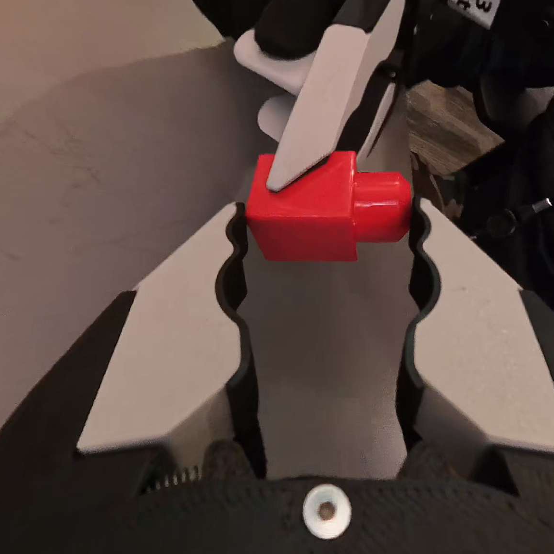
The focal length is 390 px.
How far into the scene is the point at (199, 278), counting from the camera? approximately 10cm
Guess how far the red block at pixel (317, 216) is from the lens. approximately 13cm
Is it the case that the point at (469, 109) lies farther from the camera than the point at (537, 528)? yes
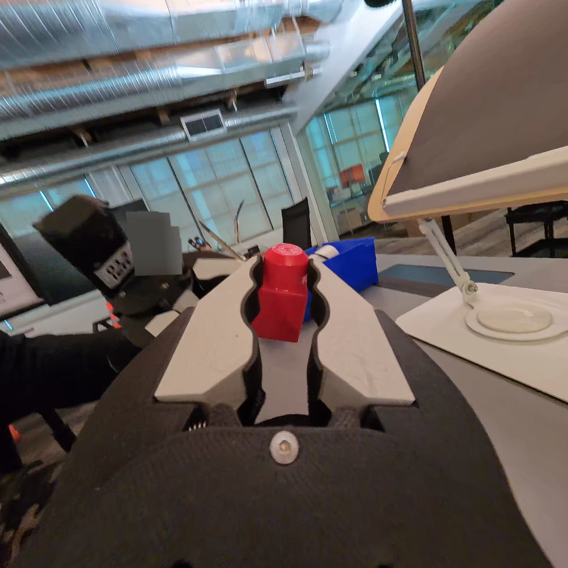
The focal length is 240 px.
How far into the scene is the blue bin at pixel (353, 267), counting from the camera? approximately 50cm
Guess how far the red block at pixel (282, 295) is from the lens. approximately 14cm
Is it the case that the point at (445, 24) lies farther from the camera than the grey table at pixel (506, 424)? yes
